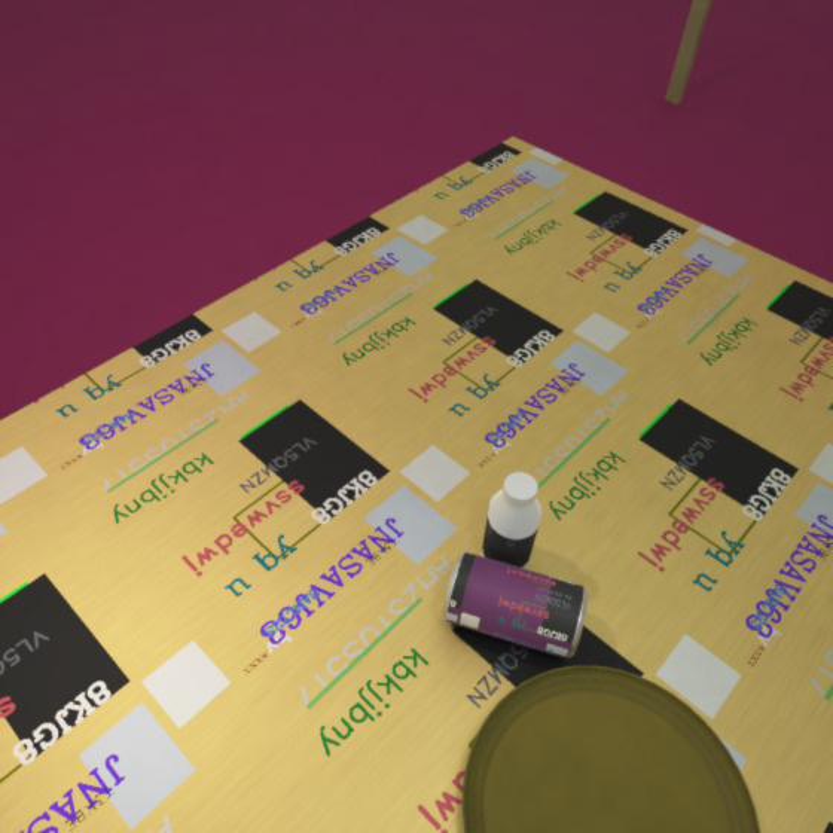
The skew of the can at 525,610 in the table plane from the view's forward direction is 74 deg.
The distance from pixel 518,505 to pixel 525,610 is 4 in.
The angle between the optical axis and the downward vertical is 41 deg.
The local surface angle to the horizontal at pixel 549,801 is 0 deg.
